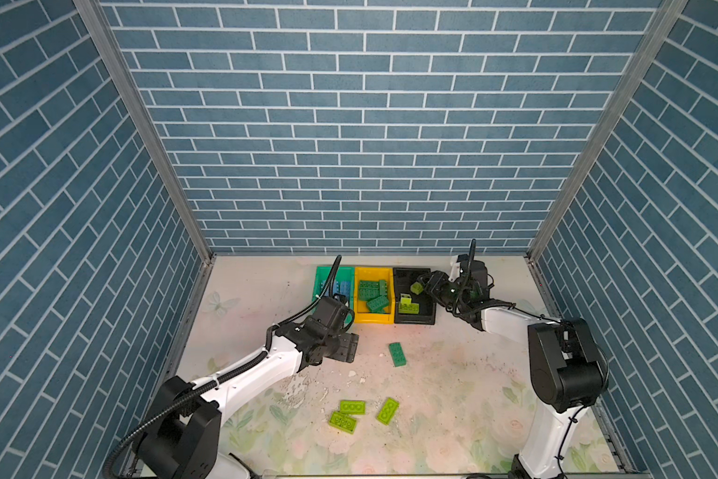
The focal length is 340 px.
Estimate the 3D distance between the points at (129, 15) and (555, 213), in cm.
124.0
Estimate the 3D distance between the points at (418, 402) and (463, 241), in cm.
61.4
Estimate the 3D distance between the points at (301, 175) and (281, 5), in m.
0.404
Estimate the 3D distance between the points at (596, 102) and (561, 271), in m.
0.490
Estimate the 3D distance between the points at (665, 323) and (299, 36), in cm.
100.9
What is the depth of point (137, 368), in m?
0.872
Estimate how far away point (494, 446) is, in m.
0.829
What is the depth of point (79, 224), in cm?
69.5
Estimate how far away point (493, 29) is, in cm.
75.2
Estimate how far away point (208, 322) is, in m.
1.062
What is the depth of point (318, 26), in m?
0.743
